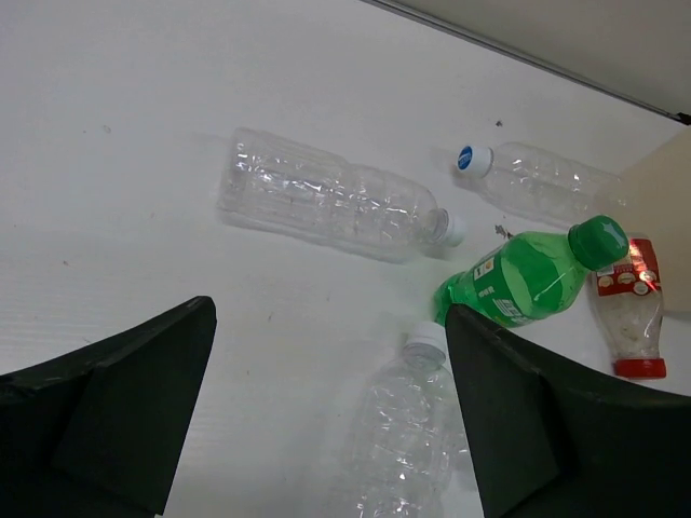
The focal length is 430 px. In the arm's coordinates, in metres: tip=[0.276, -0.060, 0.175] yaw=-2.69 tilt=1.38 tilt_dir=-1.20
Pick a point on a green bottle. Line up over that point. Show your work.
Green bottle: at (529, 274)
Spot straight below the gripper: (240, 392)
Offset right in the picture: about 0.160 m
Offset up in the picture: about 0.068 m
Picture right, in the arm's axes = (cos(yaw), sin(yaw)) = (cos(-2.69), sin(-2.69)) = (-0.900, -0.436)
Picture up, in the arm's axes = (-sin(yaw), cos(yaw)) = (0.436, -0.900)
Move = offset right * picture right + offset up * picture up = 0.160 * (-0.900, -0.436) + 0.068 * (0.436, -0.900) = (-0.114, -0.131) m
Goal = tip + move = (0.276, -0.060) + (-0.114, -0.131) = (0.162, -0.191) m
Distance to move = sqrt((-0.114)^2 + (-0.131)^2) = 0.174 m
Already lined up (within 0.02 m)? 0.174 >= 0.02, so no
